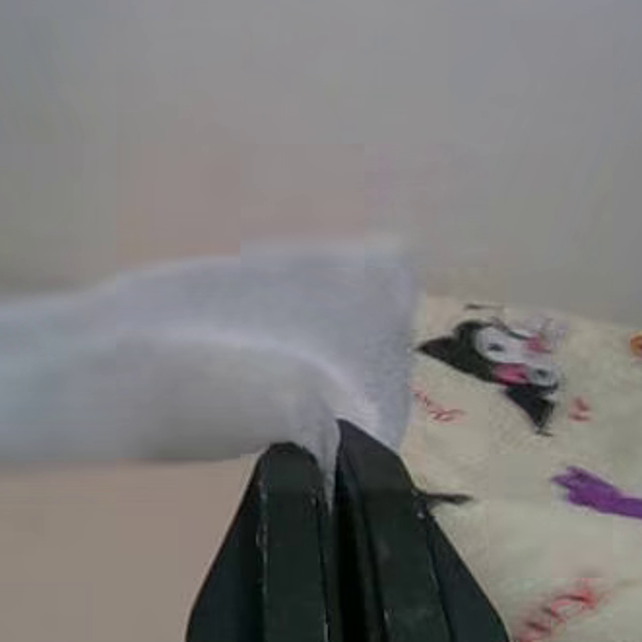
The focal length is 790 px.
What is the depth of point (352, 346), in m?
0.125
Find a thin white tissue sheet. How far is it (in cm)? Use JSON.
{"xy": [208, 359], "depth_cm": 12.6}
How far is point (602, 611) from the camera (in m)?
0.542
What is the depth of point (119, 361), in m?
0.135
